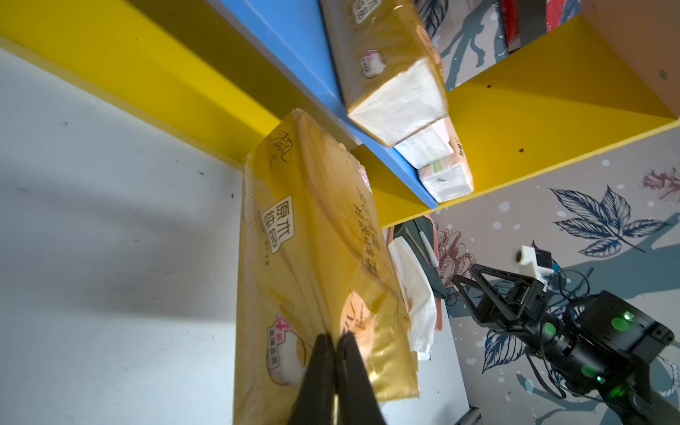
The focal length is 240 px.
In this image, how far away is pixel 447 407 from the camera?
0.513 metres

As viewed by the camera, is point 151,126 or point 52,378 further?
point 151,126

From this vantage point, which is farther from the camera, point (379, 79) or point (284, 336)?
point (379, 79)

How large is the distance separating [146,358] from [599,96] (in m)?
0.533

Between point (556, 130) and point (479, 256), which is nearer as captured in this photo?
point (556, 130)

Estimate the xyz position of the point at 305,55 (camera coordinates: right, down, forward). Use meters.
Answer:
(-0.023, -0.110, 0.184)

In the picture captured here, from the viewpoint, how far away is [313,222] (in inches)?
4.49

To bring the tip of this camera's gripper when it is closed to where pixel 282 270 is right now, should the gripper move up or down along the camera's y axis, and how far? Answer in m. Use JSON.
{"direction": "up", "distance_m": 0.023}

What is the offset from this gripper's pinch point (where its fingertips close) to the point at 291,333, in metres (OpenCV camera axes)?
(-0.018, -0.002, 0.003)

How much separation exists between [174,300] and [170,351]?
34 mm

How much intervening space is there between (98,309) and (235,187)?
0.144m

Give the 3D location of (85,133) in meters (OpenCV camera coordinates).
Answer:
(-0.186, -0.052, 0.178)

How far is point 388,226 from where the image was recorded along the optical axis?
43.6cm

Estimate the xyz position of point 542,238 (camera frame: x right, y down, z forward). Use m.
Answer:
(0.592, 0.082, 0.683)

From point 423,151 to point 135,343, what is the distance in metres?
0.318

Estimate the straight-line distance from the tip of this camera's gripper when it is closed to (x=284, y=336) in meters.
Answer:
0.022

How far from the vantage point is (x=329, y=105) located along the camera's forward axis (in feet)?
0.685

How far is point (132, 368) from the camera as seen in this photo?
159 millimetres

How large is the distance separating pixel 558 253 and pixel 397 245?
1.988 feet

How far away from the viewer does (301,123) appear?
150 millimetres

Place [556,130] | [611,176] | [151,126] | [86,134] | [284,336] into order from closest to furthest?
[284,336], [86,134], [151,126], [556,130], [611,176]

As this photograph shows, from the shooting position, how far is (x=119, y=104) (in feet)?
0.650

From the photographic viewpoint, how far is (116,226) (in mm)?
176

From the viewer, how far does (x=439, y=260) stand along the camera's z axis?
842 millimetres

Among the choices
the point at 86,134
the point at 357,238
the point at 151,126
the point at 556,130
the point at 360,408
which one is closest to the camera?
the point at 360,408

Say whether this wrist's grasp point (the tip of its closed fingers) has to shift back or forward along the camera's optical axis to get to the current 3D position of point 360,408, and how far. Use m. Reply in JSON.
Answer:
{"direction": "back", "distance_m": 0.035}

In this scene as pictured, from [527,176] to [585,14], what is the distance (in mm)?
228
